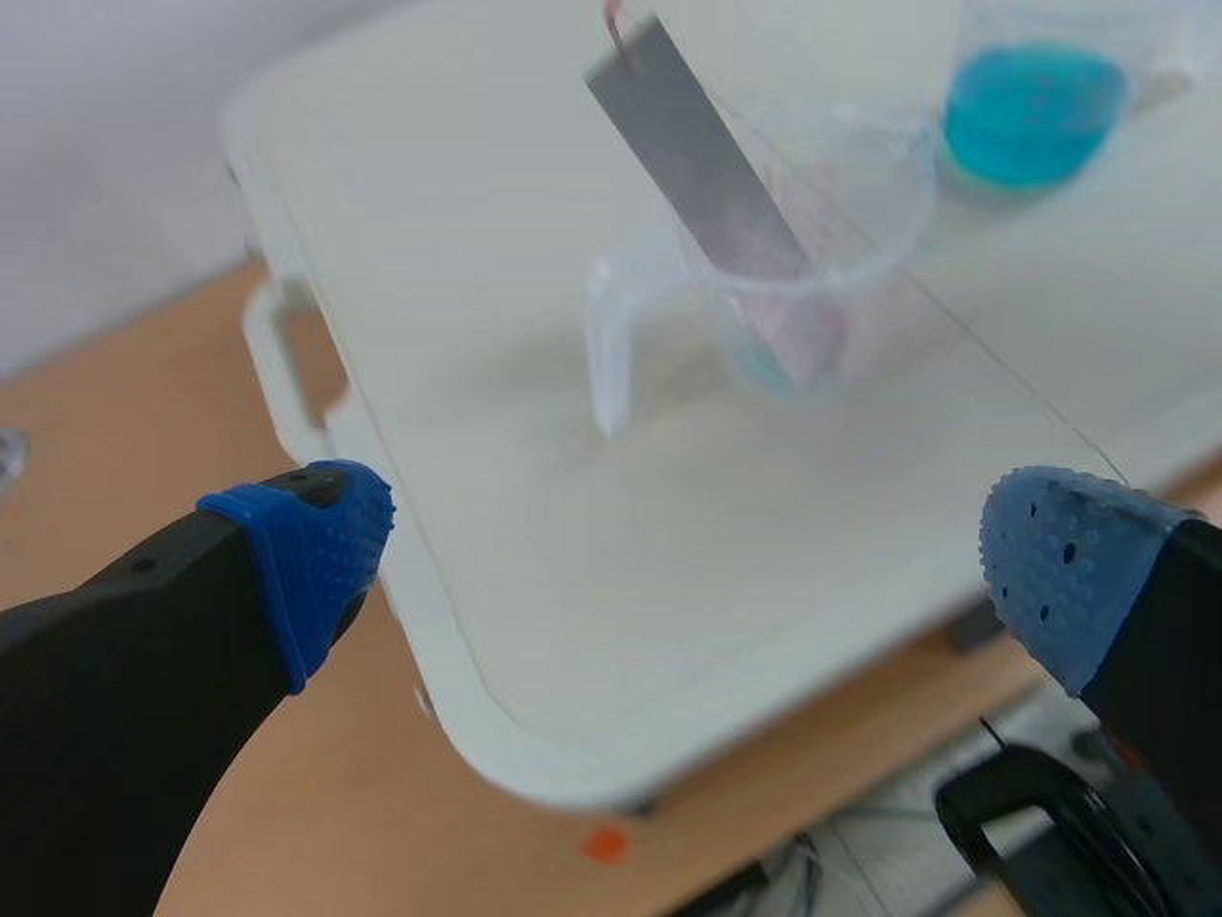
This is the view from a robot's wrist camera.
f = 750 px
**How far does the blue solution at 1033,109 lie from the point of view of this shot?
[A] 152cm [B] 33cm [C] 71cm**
B

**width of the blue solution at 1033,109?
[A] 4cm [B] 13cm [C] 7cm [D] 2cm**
C

